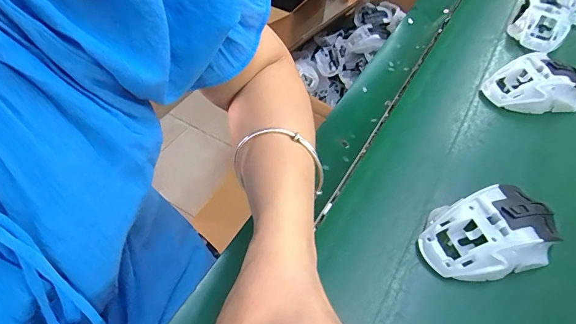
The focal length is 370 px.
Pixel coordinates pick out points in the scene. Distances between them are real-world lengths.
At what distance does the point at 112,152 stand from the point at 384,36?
2.787ft

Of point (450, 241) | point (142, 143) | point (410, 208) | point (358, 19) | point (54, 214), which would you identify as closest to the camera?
point (54, 214)

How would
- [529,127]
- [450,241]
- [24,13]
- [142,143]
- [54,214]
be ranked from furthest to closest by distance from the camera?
1. [529,127]
2. [450,241]
3. [142,143]
4. [54,214]
5. [24,13]

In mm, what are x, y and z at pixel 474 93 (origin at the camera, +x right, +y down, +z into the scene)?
(211, -77, 425)

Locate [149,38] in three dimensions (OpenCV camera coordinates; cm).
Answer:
(-7.2, -6.4, 19.2)

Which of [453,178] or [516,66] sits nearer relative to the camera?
[453,178]

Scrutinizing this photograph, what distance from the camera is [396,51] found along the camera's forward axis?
1.553 feet

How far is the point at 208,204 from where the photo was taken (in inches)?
39.06

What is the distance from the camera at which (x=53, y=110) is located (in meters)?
0.173

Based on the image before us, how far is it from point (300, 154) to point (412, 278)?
136 mm

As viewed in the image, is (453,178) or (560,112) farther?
(560,112)

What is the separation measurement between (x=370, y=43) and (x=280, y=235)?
81.6 cm

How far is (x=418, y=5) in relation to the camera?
0.537m

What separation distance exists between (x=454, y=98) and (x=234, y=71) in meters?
0.277

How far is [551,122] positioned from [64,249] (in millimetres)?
466

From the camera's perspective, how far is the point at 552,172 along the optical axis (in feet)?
1.324

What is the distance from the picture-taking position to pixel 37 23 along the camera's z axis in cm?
15.3

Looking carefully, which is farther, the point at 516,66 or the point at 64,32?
the point at 516,66

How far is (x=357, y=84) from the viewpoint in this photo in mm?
427

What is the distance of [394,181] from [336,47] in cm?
68.0

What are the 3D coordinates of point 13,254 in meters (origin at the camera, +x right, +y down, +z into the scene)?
(-0.135, 0.046, 0.180)

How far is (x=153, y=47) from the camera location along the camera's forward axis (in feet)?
0.643

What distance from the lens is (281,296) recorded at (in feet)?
0.526
